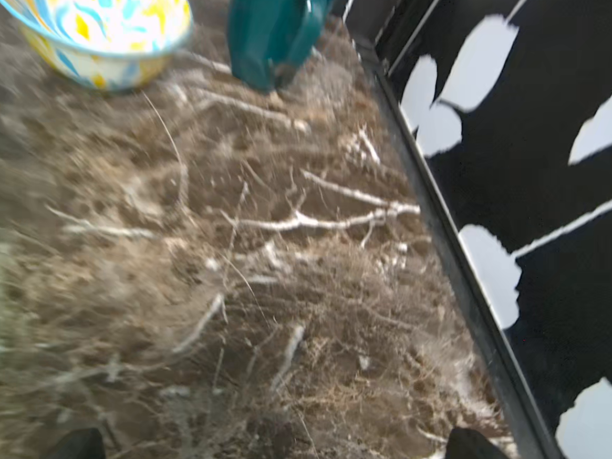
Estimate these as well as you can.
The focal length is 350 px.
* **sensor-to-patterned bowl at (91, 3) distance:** 25.9cm
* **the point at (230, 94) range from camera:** 30.6cm
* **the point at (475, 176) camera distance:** 40.4cm
